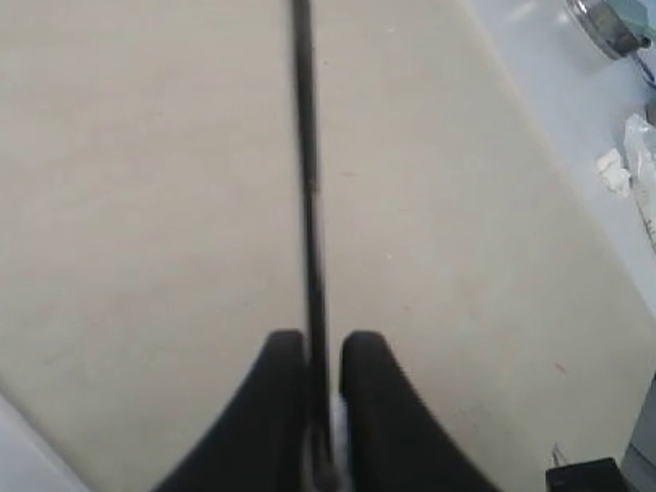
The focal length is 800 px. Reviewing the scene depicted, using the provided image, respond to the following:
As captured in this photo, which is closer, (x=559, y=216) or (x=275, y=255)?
(x=275, y=255)

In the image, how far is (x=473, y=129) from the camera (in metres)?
0.718

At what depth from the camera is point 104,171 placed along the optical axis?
367mm

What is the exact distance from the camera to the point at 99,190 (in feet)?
1.180

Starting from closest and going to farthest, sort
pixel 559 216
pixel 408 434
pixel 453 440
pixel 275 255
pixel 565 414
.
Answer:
pixel 408 434, pixel 275 255, pixel 453 440, pixel 565 414, pixel 559 216

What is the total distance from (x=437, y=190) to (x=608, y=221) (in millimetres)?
322

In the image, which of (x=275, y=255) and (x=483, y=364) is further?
(x=483, y=364)

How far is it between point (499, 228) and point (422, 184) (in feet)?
0.337

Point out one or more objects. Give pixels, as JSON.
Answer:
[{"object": "skewer", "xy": [302, 65]}]

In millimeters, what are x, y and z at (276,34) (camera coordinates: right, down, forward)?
(-35, -144, 535)

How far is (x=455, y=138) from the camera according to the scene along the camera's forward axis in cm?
67.8

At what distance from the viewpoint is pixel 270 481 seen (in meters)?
0.080

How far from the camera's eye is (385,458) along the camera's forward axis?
0.277ft

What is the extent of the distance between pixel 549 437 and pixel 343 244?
212 millimetres

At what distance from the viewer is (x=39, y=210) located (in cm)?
33.1

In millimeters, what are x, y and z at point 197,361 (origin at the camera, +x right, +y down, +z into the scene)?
(-58, 51, 361)

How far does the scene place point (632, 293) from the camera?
82.8cm

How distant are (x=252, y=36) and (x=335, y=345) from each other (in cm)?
42.9
